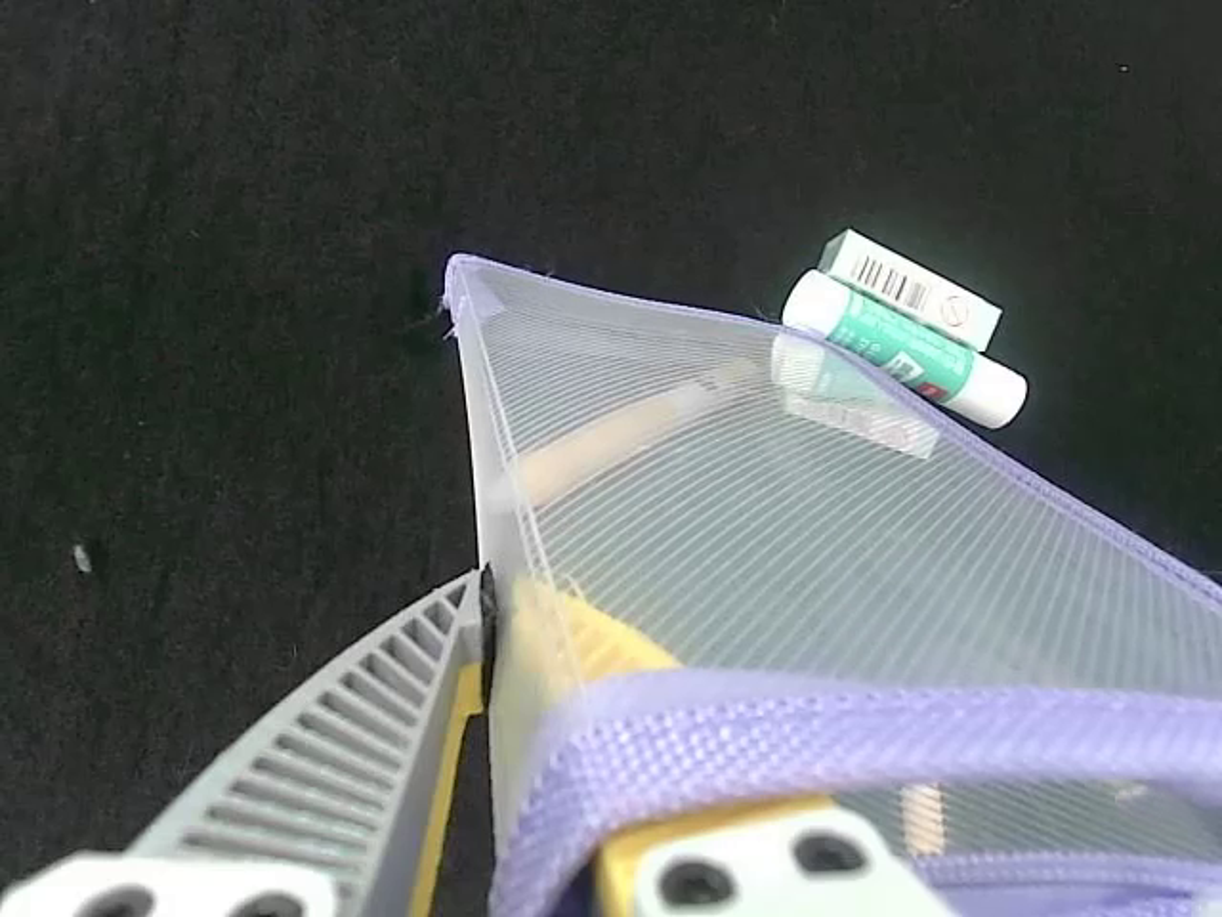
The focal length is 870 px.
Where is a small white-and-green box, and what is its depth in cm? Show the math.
Position in the image: (915, 291)
Opposite edges: (828, 246), (992, 331)
Apparent span = sqrt((992 - 828)^2 + (331 - 246)^2) = 185 px
Actual span ≈ 6.4 cm
Distance from the camera = focal length * actual span / apparent span = 870 * 6.4 / 185 = 30.1 cm
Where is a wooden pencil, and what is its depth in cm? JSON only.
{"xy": [611, 446], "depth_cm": 21.5}
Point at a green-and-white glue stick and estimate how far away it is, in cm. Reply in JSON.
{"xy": [898, 348], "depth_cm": 29.1}
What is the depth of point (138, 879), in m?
0.069
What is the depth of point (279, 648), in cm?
25.3
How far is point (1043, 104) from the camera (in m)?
0.294
